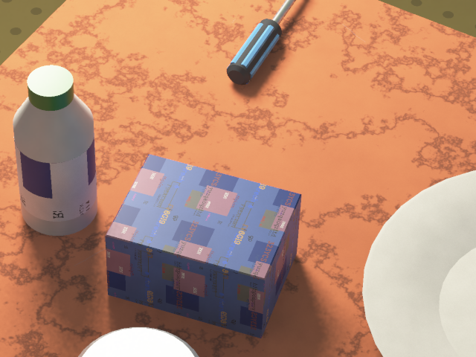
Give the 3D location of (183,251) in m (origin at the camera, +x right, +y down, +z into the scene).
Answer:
(-0.035, 0.047, 1.061)

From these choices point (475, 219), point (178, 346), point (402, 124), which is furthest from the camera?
point (402, 124)

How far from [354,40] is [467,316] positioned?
0.938ft

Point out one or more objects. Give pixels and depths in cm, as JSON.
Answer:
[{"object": "bottle", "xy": [55, 155], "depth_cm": 109.1}, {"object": "screwdriver", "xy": [257, 47], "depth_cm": 126.0}]

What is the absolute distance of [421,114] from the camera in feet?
4.08

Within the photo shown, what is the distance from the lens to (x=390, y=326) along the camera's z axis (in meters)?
1.08

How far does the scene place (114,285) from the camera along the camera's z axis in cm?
110.3

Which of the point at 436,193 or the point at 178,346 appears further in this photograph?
the point at 436,193

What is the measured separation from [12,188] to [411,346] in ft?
1.02

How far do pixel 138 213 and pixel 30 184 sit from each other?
8.5cm

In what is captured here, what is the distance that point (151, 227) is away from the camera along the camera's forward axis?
1.07 metres

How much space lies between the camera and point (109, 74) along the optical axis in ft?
4.15

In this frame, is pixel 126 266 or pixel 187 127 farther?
pixel 187 127

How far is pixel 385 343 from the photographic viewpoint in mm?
1070

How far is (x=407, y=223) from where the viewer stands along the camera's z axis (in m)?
1.15

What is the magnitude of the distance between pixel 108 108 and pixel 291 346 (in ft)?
0.85

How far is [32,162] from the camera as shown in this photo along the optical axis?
1101 millimetres

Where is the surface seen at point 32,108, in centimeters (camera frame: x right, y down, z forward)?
(-13.5, -4.6, 108.5)
